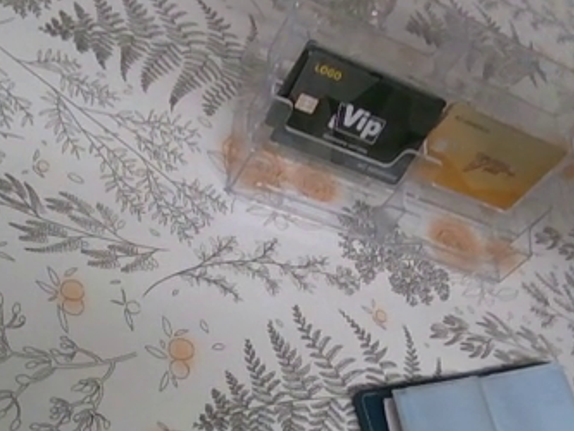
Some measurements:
How far from point (242, 152) is point (478, 199) (centimeters)?
15.7 centimeters
Which one is farther, camera-wise: point (400, 399) or point (57, 311)?
point (400, 399)
Need depth of point (273, 159) from the camera. Measure in centimeters.
40.4 centimeters
How far away from the viewer does point (423, 345) sit (centimeters)?
39.0 centimeters
What distance separates point (249, 128) from the camera (centimeters)?
39.4 centimeters
What depth does the camera see point (242, 152) at (centimeters)?
39.5 centimeters
